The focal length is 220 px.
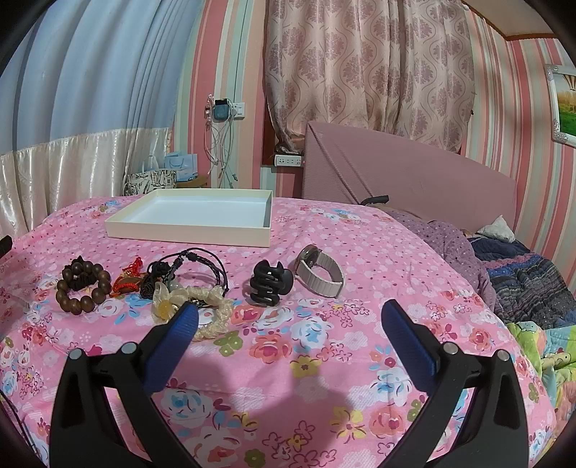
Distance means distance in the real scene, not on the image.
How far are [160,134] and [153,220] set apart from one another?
0.948 meters

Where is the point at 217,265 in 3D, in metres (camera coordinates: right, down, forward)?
(-0.098, 0.040, 0.293)

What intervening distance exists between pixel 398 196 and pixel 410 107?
55.5cm

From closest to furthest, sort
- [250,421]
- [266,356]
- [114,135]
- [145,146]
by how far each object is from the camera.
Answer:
[250,421]
[266,356]
[114,135]
[145,146]

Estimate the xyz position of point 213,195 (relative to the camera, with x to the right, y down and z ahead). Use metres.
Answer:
(-0.194, -0.105, 0.542)

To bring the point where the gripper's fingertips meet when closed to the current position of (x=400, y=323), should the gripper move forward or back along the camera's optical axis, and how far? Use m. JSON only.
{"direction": "back", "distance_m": 0.045}

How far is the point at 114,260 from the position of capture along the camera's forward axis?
266 mm

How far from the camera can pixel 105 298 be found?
190mm

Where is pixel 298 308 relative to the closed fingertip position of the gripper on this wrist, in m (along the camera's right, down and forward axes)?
(0.009, 0.040, 0.098)

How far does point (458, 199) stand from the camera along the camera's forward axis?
115.2 cm

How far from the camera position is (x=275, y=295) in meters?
0.224

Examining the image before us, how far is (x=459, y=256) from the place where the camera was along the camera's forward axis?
0.706 metres

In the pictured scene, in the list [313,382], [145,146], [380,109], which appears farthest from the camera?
[380,109]

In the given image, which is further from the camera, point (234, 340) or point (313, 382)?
point (234, 340)

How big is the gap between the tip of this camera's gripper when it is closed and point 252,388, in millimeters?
84

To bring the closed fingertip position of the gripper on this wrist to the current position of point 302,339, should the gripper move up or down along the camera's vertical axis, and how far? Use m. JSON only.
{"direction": "down", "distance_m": 0.058}

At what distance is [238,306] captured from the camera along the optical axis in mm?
224

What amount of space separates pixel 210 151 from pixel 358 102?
0.869 m

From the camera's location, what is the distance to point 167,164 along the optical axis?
106.5cm

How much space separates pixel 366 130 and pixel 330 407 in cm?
122.7

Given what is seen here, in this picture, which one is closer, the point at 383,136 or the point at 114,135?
the point at 114,135

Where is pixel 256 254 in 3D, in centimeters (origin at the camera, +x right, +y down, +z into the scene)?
(-4.9, 2.7, 33.2)

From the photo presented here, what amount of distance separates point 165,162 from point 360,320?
126.8cm

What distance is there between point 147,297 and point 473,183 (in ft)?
5.891

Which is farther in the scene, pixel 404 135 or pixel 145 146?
pixel 404 135

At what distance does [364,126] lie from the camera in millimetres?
1083

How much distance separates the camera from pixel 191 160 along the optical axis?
1.099 meters
